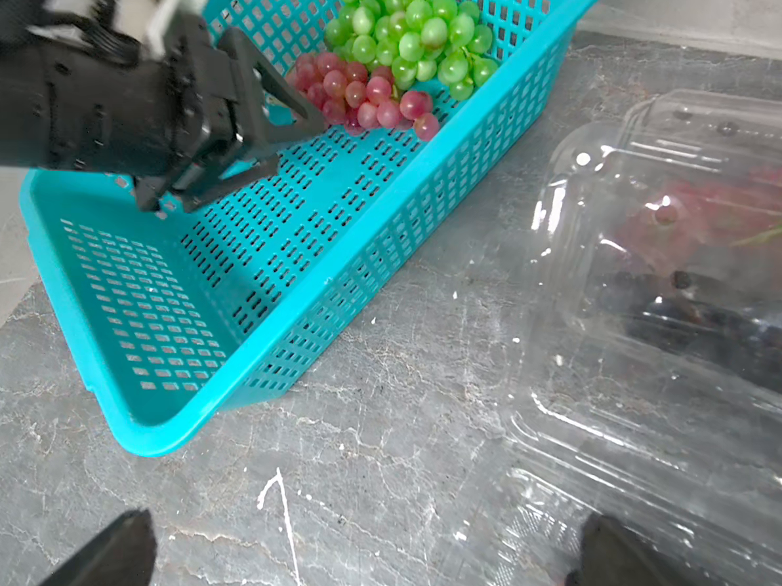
the teal basket at [201, 304] distance from fingertips (inches) ... 11
